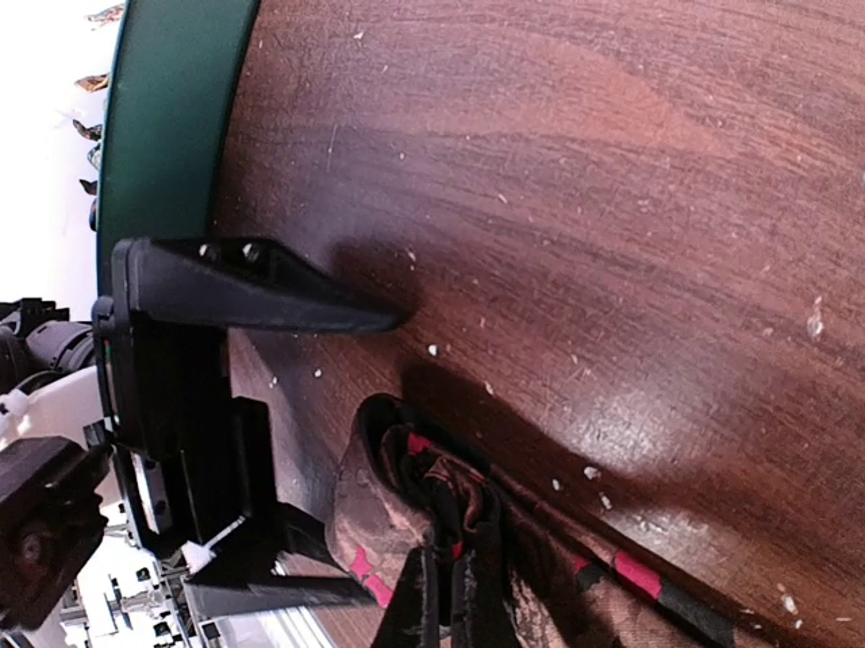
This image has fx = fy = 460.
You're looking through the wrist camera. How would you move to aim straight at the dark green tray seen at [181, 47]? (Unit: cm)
left 15.5; up 15.2
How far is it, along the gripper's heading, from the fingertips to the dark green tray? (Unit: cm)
19.3
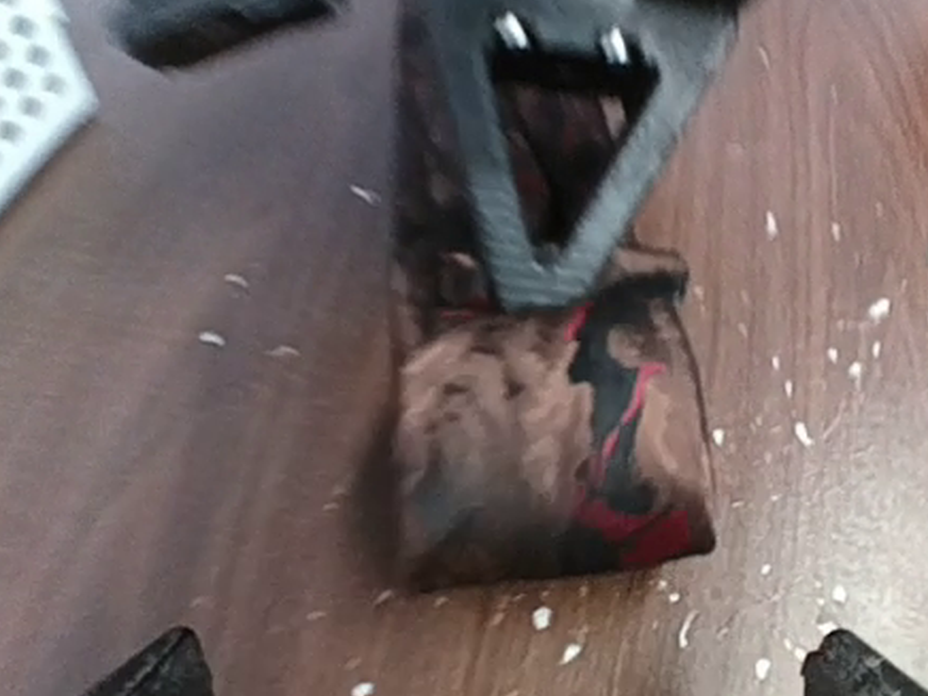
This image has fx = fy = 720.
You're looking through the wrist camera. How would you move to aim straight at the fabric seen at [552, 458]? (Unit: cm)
right 0.7; up 1.6
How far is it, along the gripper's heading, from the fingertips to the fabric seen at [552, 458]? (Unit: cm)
3.3
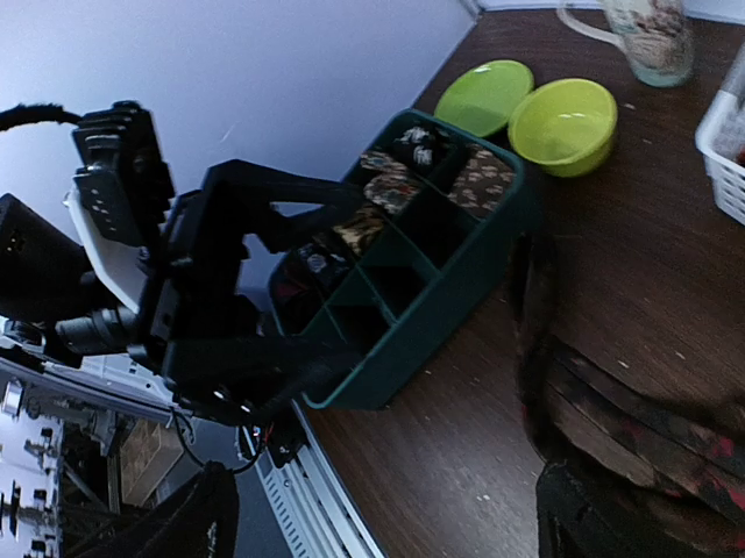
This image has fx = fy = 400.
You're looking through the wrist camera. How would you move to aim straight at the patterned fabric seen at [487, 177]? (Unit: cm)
right 9.7; up 3.2
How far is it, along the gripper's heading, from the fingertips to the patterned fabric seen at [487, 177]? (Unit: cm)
29.3
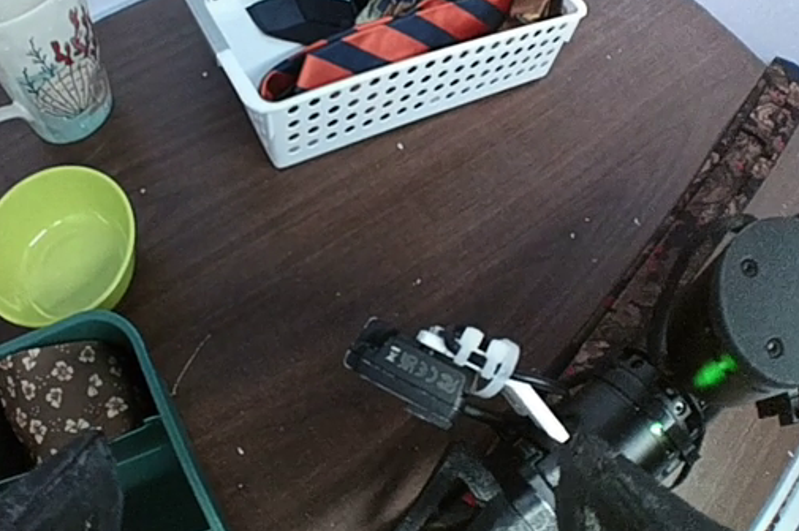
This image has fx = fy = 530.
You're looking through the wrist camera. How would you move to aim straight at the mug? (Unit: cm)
left 20.6; up 3.2
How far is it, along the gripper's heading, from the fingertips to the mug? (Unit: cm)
26.5
